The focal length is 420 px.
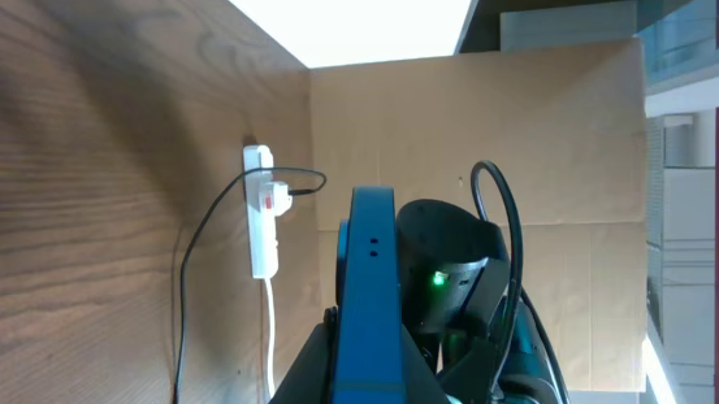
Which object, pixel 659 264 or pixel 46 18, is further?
pixel 659 264

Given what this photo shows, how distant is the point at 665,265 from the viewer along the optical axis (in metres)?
2.938

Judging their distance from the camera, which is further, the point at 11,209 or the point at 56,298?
the point at 56,298

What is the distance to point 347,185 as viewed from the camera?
1.049 meters

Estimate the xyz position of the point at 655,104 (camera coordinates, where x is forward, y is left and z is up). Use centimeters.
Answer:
(279.2, -199.6, 65.6)

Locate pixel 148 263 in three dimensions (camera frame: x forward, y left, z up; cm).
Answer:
(40.9, 20.4, -5.9)

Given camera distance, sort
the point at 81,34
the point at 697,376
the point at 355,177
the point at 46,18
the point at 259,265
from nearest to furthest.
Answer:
the point at 46,18 → the point at 81,34 → the point at 259,265 → the point at 355,177 → the point at 697,376

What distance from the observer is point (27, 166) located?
0.930 feet

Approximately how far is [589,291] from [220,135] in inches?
34.48

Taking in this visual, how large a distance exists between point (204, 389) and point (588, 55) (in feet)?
3.203

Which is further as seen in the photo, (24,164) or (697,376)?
(697,376)

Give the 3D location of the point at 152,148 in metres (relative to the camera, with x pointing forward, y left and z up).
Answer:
(0.420, 0.206, 0.053)

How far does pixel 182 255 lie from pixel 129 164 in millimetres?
125

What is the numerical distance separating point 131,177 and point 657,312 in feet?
11.545

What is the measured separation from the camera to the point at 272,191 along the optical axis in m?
0.621

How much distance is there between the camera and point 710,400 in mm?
2829

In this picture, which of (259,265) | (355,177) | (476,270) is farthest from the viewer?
(355,177)

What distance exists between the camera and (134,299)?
0.386 m

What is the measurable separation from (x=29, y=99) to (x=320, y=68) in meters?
0.804

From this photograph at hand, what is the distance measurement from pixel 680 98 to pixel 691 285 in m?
1.250

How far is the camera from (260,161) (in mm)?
651

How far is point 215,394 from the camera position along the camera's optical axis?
1.730 ft

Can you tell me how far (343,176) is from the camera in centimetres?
104.8
